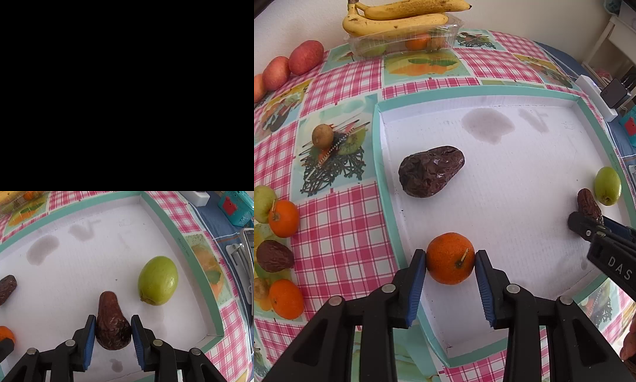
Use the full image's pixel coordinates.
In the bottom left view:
For a two-finger grasp, how wide is the dark wrinkled avocado near (x=112, y=326)? Tell me briefly. -> Somewhere near 2.8 cm.
Tell me the distance between the green fruit near (x=157, y=280) and the dark wrinkled avocado near (x=112, y=326). Tell me briefly. -> Roughly 5.4 cm in a straight line.
Could you estimate how far the dark wrinkled avocado near (x=112, y=326) is from the camera? Tell me briefly. -> I'd estimate 10.1 cm.
